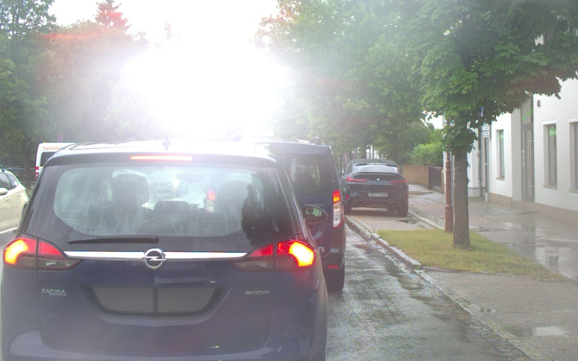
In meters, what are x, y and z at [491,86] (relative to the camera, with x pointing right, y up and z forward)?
(3.11, 1.44, 16.59)

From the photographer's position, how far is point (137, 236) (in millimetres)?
5392

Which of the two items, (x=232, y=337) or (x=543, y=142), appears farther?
(x=543, y=142)

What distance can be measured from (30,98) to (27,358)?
4118cm

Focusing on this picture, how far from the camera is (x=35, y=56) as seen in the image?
45.8 m

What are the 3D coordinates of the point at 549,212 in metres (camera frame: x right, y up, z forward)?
(6.95, -0.86, 28.82)

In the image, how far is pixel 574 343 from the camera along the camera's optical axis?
922 cm

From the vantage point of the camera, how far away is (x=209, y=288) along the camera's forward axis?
5.35 meters

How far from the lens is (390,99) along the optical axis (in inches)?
1700

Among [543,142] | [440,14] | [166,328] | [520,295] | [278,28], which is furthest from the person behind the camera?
[278,28]

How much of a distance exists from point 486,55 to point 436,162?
44266 millimetres

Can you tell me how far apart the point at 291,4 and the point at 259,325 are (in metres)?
43.2

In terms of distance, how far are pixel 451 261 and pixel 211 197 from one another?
10.7 metres

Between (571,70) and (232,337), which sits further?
(571,70)

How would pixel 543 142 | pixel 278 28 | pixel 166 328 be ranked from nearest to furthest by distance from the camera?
pixel 166 328 < pixel 543 142 < pixel 278 28

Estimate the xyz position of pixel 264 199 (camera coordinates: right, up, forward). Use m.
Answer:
(-0.13, -0.10, 5.51)

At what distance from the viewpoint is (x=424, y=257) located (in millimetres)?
16379

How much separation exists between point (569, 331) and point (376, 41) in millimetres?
34439

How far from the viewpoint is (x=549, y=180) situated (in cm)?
2897

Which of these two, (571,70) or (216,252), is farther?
(571,70)

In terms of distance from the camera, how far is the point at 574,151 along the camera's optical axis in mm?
26040

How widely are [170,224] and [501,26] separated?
1434 cm

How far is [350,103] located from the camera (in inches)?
1659
